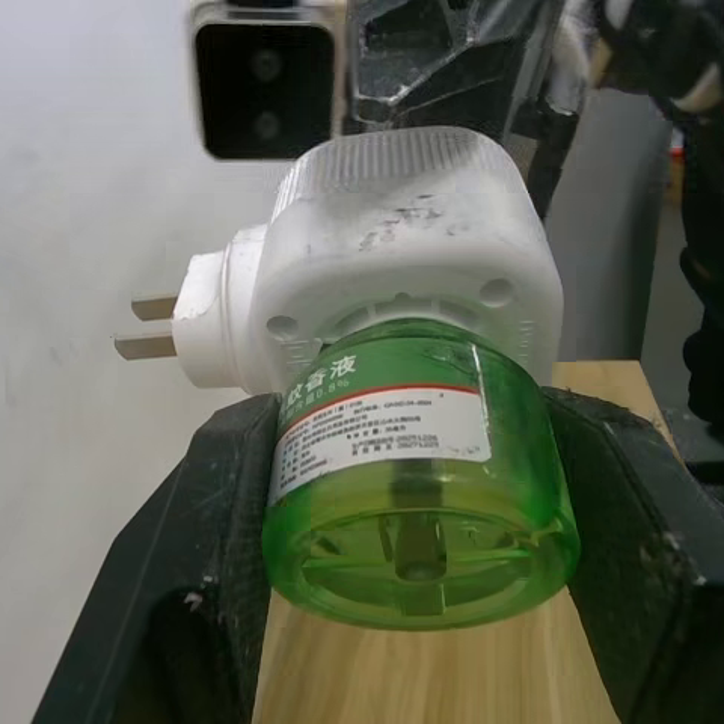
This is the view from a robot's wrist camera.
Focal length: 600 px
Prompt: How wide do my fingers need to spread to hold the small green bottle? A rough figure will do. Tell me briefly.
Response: The small green bottle: about 4 centimetres.

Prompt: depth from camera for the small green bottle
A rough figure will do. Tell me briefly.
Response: The camera is 7 centimetres from the small green bottle.

